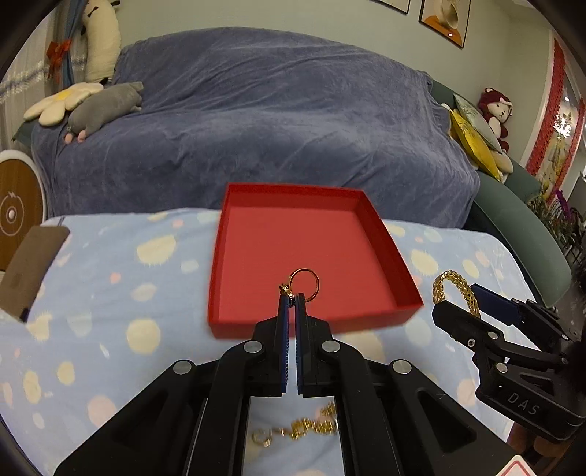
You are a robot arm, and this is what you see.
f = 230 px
Q1. Next, the distance between the spot at pixel [364, 162] and the spot at pixel [363, 127]. Report lengths in centimetres.
A1. about 26.7 cm

Q2. How far is the spot at pixel [281, 82] from where the picture was taken? Report lengths in centimetres.
A2. about 87.8 cm

Q3. please estimate depth for the spot at pixel [368, 174]
Report lengths in centimetres.
A3. about 78.7 cm

Q4. How far back from the lens is the spot at pixel [252, 60]? Report lengths in centimetres.
A4. about 81.5 cm

Q5. depth from camera for the spot at pixel [449, 168]
Report lengths in centimetres.
A5. about 85.3 cm

